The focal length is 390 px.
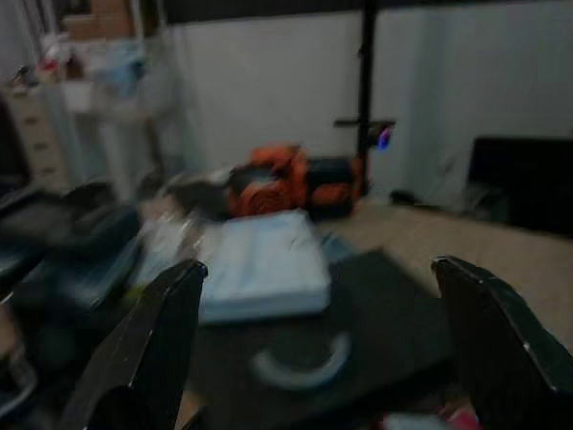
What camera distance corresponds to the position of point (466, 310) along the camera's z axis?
0.089m

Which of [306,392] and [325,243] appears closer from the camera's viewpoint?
[306,392]

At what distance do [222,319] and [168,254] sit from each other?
0.151 meters

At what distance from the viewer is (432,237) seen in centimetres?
50.9

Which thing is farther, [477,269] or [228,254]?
[228,254]

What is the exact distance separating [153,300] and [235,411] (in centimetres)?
19.4

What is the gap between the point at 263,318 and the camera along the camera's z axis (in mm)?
315

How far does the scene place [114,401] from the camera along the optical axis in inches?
2.49

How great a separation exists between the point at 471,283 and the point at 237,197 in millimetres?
455

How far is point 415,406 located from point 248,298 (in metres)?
0.143

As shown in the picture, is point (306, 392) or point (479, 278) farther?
point (306, 392)

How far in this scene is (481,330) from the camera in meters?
0.082

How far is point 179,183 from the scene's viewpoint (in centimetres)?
70.1

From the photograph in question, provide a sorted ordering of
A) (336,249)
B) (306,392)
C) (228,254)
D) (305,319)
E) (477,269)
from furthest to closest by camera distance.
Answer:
(336,249)
(228,254)
(305,319)
(306,392)
(477,269)

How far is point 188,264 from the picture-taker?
0.098 metres

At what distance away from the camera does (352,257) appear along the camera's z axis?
395 millimetres

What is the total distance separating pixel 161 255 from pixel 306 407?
0.839 feet

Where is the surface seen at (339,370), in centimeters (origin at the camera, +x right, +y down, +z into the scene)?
(3.7, 10.7, 26.7)

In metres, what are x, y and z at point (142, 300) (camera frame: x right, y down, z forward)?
(-0.030, 0.018, 0.081)

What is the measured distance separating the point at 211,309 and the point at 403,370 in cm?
15.1

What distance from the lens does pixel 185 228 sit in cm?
47.8

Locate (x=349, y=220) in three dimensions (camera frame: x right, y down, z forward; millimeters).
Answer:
(91, 8, 565)

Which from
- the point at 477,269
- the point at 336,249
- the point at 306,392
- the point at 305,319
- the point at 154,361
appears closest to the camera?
the point at 154,361
